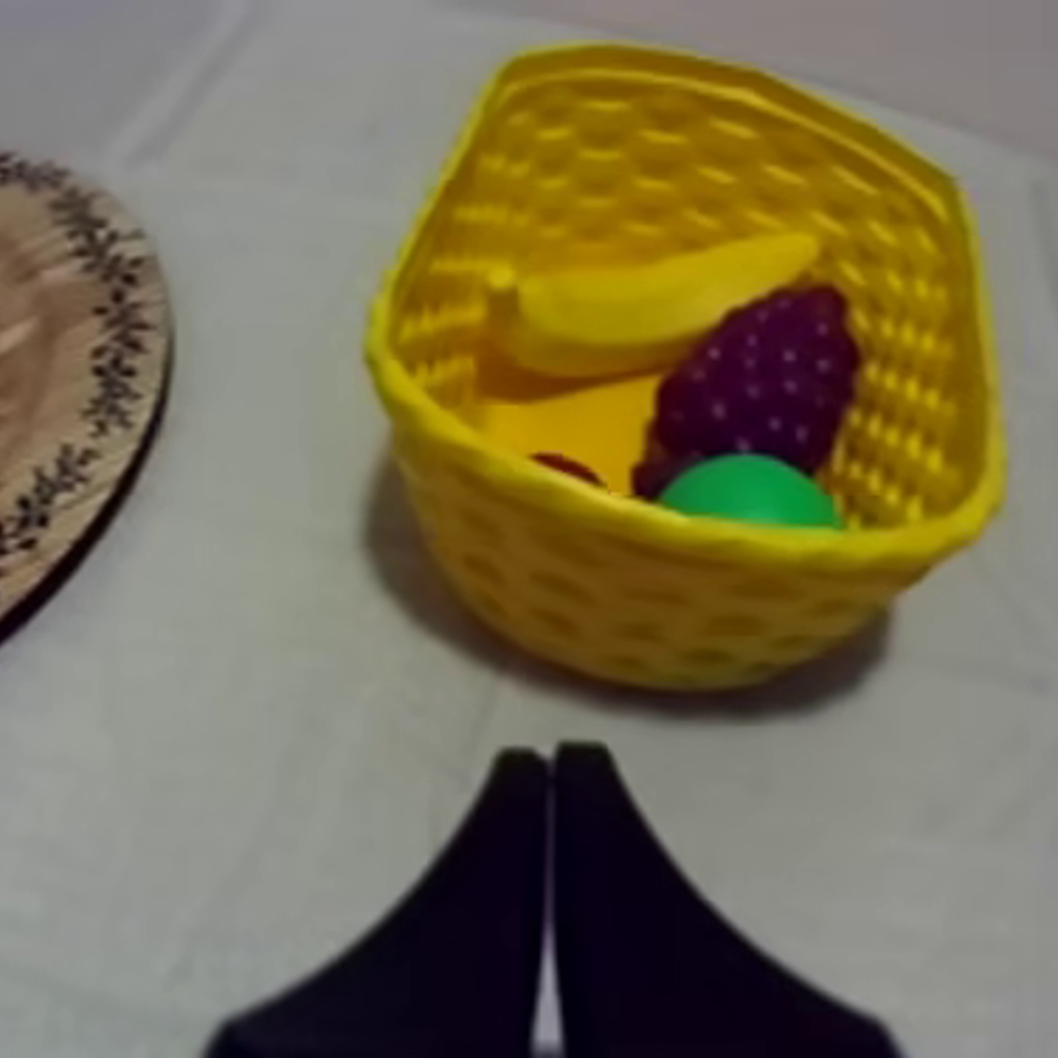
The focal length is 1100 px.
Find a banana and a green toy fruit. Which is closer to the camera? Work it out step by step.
Banana: pixel (592, 322), depth ≈ 40.5 cm
Green toy fruit: pixel (744, 485), depth ≈ 33.0 cm
Comparison: 33.0 < 40.5
Answer: green toy fruit
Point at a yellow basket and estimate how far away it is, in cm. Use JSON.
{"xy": [645, 153], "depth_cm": 40.4}
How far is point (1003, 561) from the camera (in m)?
0.405
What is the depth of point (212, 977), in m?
0.266
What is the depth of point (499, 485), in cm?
26.3
